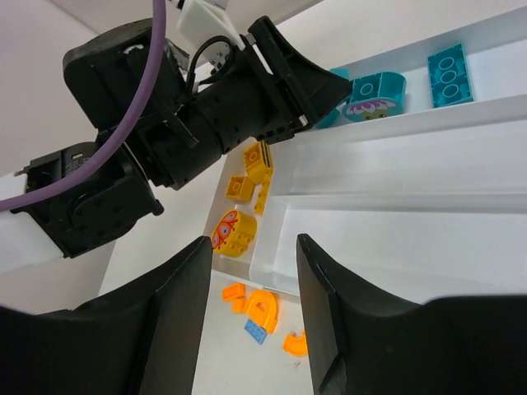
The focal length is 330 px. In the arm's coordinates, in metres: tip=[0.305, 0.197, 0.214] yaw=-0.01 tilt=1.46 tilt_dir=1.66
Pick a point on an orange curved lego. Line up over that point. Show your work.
Orange curved lego: pixel (295, 346)
Spot straight below the gripper: (411, 310)
Gap right in the image ≈ -0.121 m
Gap up in the image ≈ -0.016 m
Image right, in the arm's axes = (cos(yaw), sin(yaw)) = (cos(-0.01), sin(-0.01)) = (1.000, -0.010)
Image up, in the arm's axes = (-sin(yaw), cos(yaw)) = (0.010, 1.000)
Move = gap right * image right + gap up * image up = -0.121 * (1.000, -0.010) + (-0.016) * (0.010, 1.000) = (-0.121, -0.015) m
Goal = tip + move = (0.305, 0.197) + (-0.121, -0.015) = (0.184, 0.182) m
Distance to move = sqrt((-0.121)^2 + (-0.015)^2) = 0.122 m
Already lined up (within 0.02 m)? 0.122 >= 0.02, so no
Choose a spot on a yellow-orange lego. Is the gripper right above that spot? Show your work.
Yellow-orange lego: pixel (235, 232)
Spot straight below the gripper: (411, 310)
Gap right in the image ≈ -0.177 m
Gap up in the image ≈ 0.117 m
Image right, in the arm's axes = (cos(yaw), sin(yaw)) = (cos(-0.01), sin(-0.01)) = (1.000, -0.010)
Image up, in the arm's axes = (-sin(yaw), cos(yaw)) = (0.010, 1.000)
Move = gap right * image right + gap up * image up = -0.177 * (1.000, -0.010) + 0.117 * (0.010, 1.000) = (-0.176, 0.119) m
Goal = tip + move = (0.305, 0.197) + (-0.176, 0.119) = (0.129, 0.316) m
Distance to move = sqrt((-0.176)^2 + 0.119^2) = 0.212 m
Lined up (within 0.02 m)? 0.212 >= 0.02, so no
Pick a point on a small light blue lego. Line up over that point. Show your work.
Small light blue lego: pixel (450, 88)
Spot straight below the gripper: (411, 310)
Gap right in the image ≈ 0.091 m
Gap up in the image ≈ 0.176 m
Image right, in the arm's axes = (cos(yaw), sin(yaw)) = (cos(-0.01), sin(-0.01)) = (1.000, -0.010)
Image up, in the arm's axes = (-sin(yaw), cos(yaw)) = (0.010, 1.000)
Move = gap right * image right + gap up * image up = 0.091 * (1.000, -0.010) + 0.176 * (0.010, 1.000) = (0.093, 0.175) m
Goal = tip + move = (0.305, 0.197) + (0.093, 0.175) = (0.398, 0.372) m
Distance to move = sqrt(0.093^2 + 0.175^2) = 0.198 m
Already lined up (within 0.02 m)? 0.198 >= 0.02, so no
